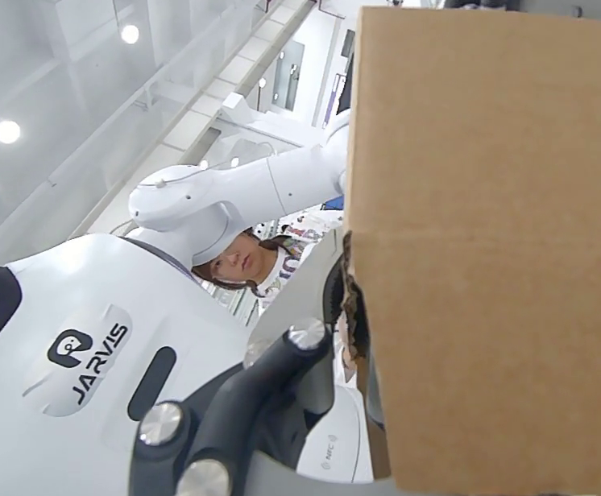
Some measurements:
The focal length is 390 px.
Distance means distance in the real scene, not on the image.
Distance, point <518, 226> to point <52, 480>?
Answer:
42 cm.
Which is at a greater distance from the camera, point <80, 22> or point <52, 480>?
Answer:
Point <80, 22>.
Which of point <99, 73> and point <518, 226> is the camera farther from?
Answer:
Point <99, 73>.
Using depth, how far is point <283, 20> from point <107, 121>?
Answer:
339 cm.
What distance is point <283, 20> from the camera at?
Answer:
636 cm.
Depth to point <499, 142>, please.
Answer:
7 cm.
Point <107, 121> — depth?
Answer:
498 cm.
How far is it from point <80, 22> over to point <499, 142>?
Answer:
559 cm.
